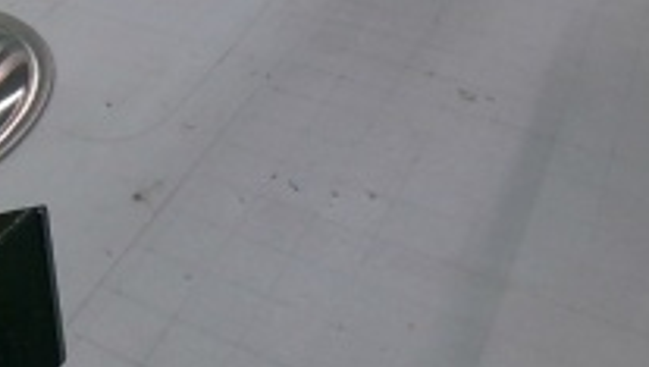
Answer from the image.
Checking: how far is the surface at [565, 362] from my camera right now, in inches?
8.4 inches
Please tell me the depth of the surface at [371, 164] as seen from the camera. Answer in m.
0.271 metres
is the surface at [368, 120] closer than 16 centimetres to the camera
No
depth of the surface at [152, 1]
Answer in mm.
350 millimetres
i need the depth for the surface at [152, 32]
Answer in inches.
13.1 inches
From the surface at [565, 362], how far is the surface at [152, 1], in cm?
26.1 centimetres
